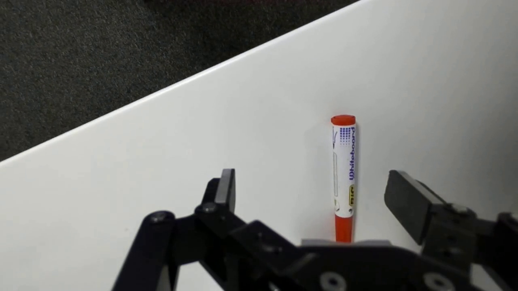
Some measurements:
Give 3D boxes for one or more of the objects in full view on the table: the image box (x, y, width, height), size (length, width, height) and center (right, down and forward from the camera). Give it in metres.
- red whiteboard marker: [331, 115, 25, 127]; [0.129, 0.019, 0.023]; [0.077, 0.035, 0.277] m

